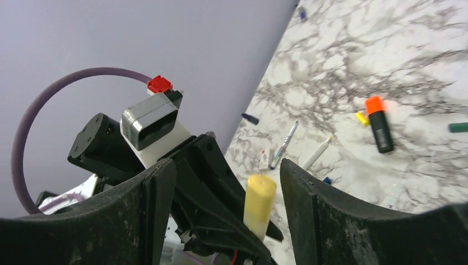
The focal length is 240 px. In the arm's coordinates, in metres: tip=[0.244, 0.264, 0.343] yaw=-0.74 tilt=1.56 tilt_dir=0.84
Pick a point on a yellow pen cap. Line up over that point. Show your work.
Yellow pen cap: at (260, 190)
Going straight down, the gripper lands at: (426, 248)
Error right in the image ≈ -0.018 m
Error up in the image ≈ 0.003 m
Image right, in the arm's axes = (cos(yaw), sin(yaw)) = (cos(-0.74), sin(-0.74)) = (0.738, -0.674)
Image up, in the arm's axes = (-sin(yaw), cos(yaw)) = (0.674, 0.738)
Move = error right · image right + error up · image up = -0.018 · (0.738, -0.674) + 0.003 · (0.674, 0.738) = (-0.011, 0.014) m
Goal = tip + move = (0.244, 0.264) + (-0.011, 0.014) = (0.233, 0.278) m
Length of the move = √((-0.011)² + 0.014²) = 0.018 m
Lined up to begin with (within 0.02 m)? 0.018 < 0.02, so yes
